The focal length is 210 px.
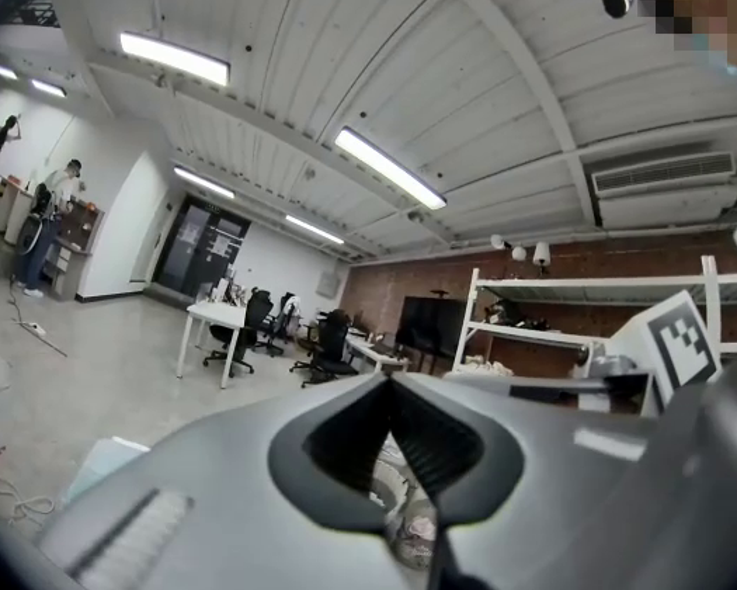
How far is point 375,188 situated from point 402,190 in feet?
1.163

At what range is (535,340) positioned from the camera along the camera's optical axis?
1755mm

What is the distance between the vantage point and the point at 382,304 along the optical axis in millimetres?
4263

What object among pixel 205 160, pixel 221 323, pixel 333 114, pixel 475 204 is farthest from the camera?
pixel 205 160

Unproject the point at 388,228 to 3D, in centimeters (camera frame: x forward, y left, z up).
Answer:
(375.4, -35.8, 123.3)

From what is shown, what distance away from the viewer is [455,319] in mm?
2264

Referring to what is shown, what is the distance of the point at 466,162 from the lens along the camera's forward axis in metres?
1.649

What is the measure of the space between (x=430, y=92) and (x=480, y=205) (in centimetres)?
149.3

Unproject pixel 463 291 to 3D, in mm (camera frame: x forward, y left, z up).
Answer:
(2777, -1329, 33)

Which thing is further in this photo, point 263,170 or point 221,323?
point 263,170

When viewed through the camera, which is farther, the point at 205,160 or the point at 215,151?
the point at 205,160

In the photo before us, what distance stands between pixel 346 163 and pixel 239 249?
147.95 inches

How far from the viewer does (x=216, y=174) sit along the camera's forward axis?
2.976 metres

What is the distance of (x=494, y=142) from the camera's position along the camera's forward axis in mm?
1312

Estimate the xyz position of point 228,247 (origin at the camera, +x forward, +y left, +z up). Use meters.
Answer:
(4.470, 3.345, 1.049)

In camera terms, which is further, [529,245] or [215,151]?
[215,151]

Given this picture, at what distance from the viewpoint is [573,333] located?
1484 millimetres

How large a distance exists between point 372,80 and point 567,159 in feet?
5.254

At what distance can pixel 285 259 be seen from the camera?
5.032 metres

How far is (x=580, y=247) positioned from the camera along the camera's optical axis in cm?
154.6

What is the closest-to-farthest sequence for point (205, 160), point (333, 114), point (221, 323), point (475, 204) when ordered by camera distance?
point (333, 114)
point (221, 323)
point (475, 204)
point (205, 160)

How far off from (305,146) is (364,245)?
2.828m

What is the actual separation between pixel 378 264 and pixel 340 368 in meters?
2.781
